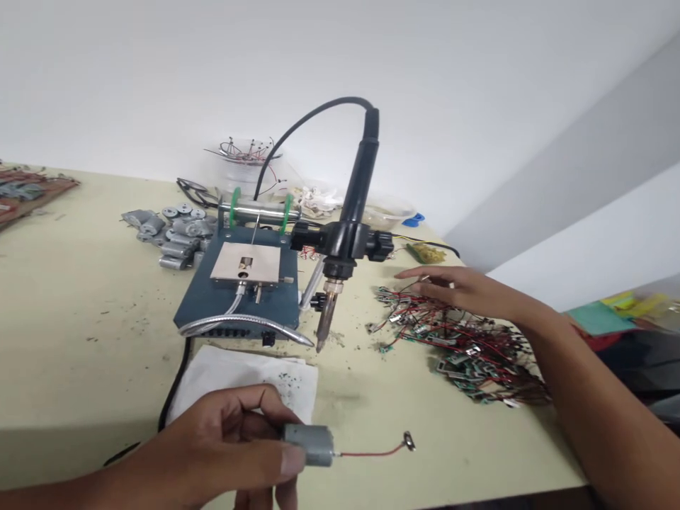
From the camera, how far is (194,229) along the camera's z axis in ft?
0.962

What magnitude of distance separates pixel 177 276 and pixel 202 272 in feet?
0.306

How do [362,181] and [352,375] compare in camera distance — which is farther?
[352,375]

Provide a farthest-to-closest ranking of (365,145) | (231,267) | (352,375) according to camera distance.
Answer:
1. (352,375)
2. (231,267)
3. (365,145)

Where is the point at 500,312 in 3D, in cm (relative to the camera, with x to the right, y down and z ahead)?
(17.7, 8.6, 30.0)

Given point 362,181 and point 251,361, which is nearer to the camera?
point 362,181

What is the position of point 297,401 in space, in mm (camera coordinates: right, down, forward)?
(-40, 183, 217)

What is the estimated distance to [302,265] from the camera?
373 mm

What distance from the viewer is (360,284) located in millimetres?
381

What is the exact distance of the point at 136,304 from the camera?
0.782 ft

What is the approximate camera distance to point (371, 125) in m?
0.156

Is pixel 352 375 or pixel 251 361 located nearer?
pixel 251 361

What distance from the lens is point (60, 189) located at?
33.2cm

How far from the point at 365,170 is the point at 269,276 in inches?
5.84

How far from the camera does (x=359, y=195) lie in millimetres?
155

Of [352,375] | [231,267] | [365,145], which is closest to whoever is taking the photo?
[365,145]

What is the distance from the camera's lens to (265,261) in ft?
0.766

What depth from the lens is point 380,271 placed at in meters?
0.422

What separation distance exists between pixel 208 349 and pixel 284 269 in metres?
0.138

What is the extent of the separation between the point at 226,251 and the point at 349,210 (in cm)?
15.1

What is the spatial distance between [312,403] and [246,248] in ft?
0.693

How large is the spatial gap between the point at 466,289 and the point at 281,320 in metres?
0.234

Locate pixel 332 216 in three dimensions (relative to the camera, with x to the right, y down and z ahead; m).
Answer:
(-0.019, -0.111, 0.511)
